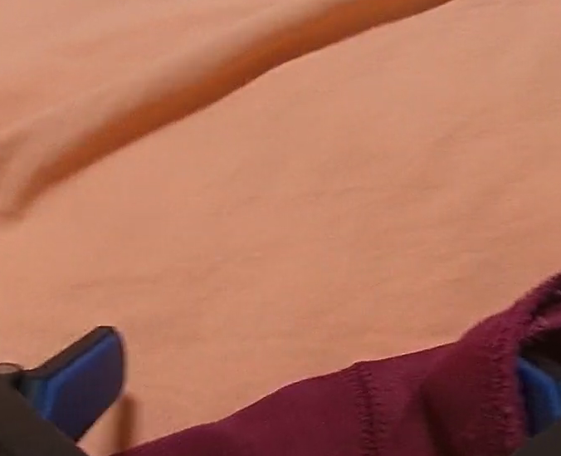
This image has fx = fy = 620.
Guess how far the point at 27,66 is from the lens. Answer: 26.4 centimeters.
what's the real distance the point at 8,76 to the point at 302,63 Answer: 13.8 centimeters.
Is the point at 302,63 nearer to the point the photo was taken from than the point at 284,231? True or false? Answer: False.
